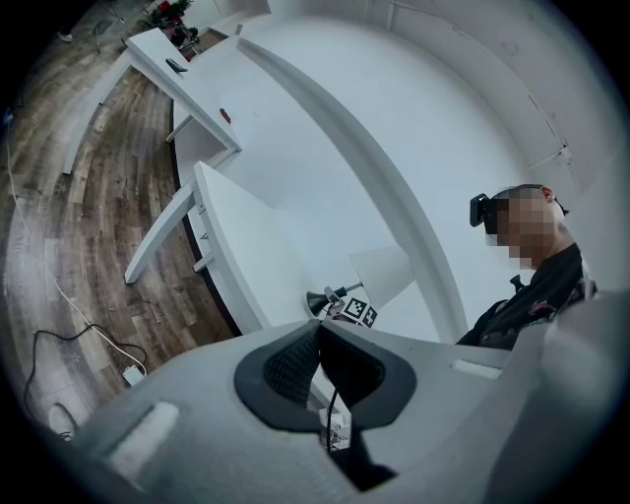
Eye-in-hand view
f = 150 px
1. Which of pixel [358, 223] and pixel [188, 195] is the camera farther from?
Pixel [358, 223]
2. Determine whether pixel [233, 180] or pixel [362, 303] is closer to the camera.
Pixel [362, 303]
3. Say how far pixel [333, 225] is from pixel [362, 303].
560mm
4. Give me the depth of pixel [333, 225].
873mm
